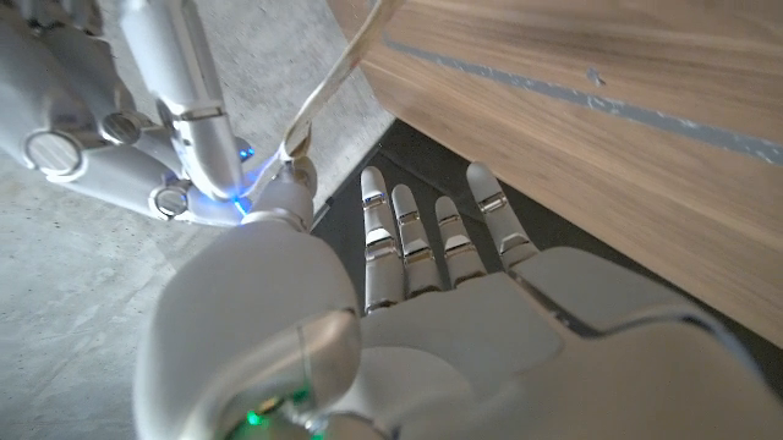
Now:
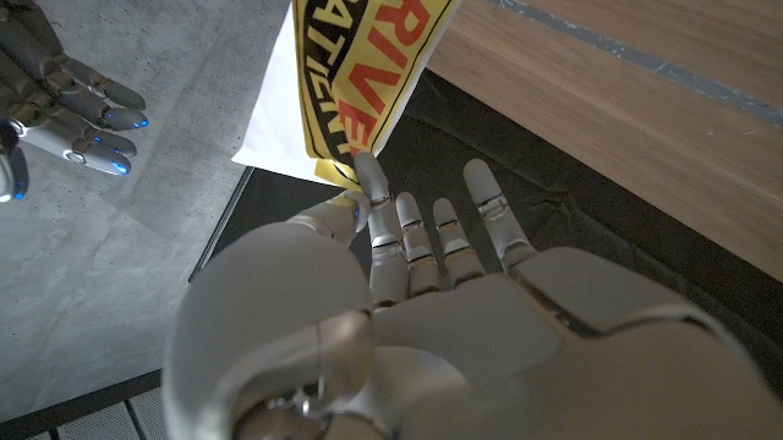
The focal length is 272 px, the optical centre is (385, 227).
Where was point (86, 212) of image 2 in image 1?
[138, 256]
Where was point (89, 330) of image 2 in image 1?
[90, 382]
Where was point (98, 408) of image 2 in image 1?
out of view
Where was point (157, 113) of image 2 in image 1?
hidden
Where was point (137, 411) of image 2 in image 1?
out of view
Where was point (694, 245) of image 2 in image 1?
out of view
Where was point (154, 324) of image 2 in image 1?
hidden
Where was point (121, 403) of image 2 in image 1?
out of view
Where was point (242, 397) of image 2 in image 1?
on the gripper
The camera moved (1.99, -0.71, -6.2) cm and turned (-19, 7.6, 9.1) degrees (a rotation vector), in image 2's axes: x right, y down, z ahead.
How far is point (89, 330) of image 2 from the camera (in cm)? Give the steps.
In image 1: (90, 382)
Lens distortion: small, but non-square pixels can throw off triangulation
Depth ≈ 88.5 cm
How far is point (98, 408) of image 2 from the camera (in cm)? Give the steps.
In image 1: out of view, so can't triangulate
Depth ≈ 100.6 cm
